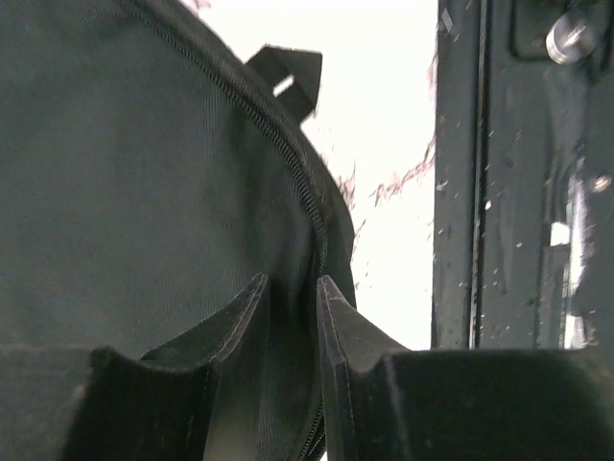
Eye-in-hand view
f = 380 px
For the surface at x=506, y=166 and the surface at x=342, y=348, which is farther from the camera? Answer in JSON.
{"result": "surface at x=506, y=166"}
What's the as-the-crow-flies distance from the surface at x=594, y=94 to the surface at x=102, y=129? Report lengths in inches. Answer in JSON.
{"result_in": 12.5}
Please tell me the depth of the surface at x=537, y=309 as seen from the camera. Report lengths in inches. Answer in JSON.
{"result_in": 10.7}
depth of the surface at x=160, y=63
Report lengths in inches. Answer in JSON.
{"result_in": 8.5}
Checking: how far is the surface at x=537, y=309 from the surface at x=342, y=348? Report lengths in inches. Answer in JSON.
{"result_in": 10.0}
